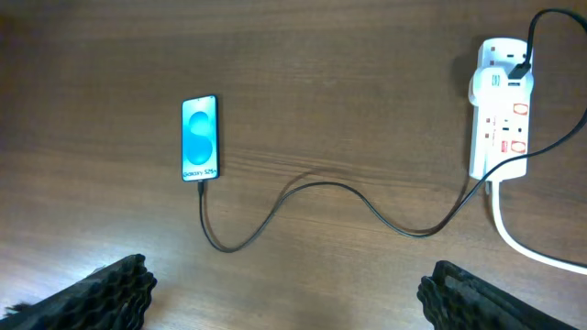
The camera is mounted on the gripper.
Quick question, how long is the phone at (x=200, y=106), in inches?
roughly 6.3 inches
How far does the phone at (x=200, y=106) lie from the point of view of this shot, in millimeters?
roughly 565 millimeters
